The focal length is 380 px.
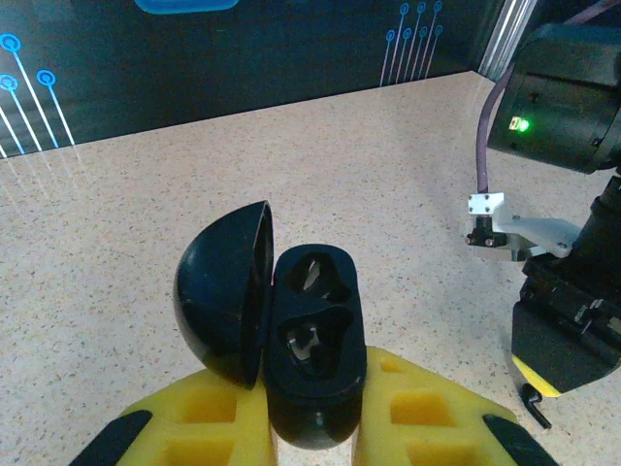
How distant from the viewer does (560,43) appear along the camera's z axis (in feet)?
0.610

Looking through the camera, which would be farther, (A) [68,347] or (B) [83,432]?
(A) [68,347]

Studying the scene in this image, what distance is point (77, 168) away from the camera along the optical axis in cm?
44.9

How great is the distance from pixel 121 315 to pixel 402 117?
0.490m

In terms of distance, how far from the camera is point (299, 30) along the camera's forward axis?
1.776ft

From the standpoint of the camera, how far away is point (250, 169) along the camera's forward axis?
475mm

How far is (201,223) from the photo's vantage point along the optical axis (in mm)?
400

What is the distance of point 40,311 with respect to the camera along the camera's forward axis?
314 millimetres

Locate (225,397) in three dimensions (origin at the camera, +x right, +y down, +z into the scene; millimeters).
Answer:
(-15, 30, 68)

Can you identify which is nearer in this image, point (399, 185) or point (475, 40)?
point (399, 185)

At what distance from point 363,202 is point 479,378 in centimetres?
22.3

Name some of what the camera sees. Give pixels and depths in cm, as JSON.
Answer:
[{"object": "open black case", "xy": [315, 354], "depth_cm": 7.9}]

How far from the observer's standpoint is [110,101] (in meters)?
0.475

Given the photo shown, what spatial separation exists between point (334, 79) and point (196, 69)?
230mm

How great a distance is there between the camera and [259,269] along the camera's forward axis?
0.259ft

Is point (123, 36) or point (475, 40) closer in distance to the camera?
point (123, 36)

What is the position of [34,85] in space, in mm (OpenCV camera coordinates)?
(-314, -166, 425)

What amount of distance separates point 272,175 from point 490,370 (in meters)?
0.313
